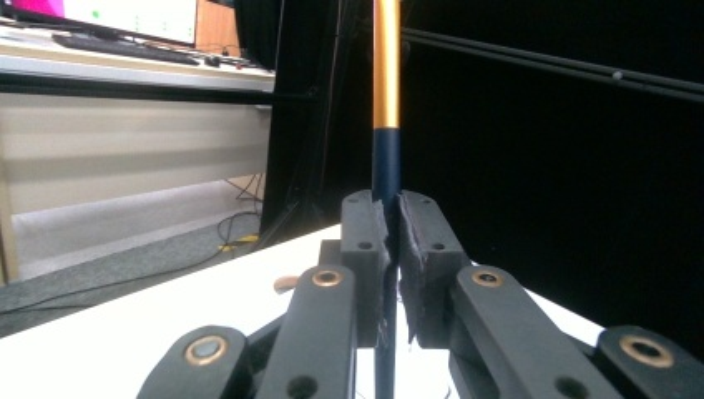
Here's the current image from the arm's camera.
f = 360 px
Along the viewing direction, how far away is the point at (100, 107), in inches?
About 46.0 inches
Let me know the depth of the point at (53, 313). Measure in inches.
About 44.1 inches
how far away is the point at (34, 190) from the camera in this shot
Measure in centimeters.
About 112.3 centimeters
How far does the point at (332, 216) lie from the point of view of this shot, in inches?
About 60.4 inches
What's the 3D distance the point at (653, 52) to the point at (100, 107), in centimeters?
About 159.3 centimeters
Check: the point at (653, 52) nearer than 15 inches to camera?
No
